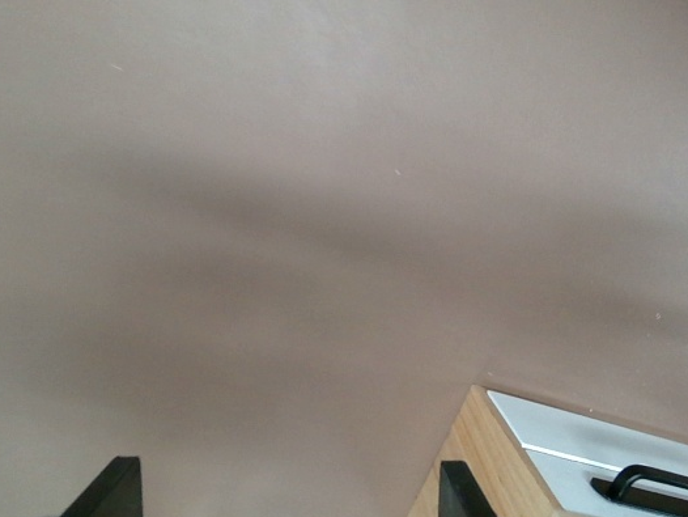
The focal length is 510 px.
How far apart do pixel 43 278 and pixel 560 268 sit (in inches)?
21.54

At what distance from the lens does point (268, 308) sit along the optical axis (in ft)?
1.765

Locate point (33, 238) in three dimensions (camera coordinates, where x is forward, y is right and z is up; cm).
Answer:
(48.7, -30.7, 1.9)

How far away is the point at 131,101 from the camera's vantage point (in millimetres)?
462

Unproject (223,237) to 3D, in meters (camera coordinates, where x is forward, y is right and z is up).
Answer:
(0.510, -0.122, 0.021)

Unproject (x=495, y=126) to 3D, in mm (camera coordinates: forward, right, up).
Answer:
(509, 148, 130)

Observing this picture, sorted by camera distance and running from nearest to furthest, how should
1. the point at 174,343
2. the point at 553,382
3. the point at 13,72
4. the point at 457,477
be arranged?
the point at 457,477 → the point at 13,72 → the point at 174,343 → the point at 553,382

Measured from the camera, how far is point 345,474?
0.616 m

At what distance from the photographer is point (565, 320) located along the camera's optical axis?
0.586 m

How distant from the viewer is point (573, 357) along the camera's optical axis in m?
0.603

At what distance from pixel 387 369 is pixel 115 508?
0.468 meters

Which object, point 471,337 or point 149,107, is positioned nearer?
point 149,107

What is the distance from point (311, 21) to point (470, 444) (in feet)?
1.522

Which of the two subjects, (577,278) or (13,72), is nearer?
(13,72)

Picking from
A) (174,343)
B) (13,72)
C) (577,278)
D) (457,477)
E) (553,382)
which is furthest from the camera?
(553,382)

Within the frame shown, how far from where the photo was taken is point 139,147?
1.556ft

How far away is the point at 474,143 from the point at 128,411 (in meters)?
0.471

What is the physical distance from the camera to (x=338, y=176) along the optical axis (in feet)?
1.659

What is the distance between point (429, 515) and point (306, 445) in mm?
167

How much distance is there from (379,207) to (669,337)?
390mm

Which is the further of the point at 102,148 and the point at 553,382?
the point at 553,382

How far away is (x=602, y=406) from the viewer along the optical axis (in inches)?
24.81

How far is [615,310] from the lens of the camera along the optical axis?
59.0 centimetres
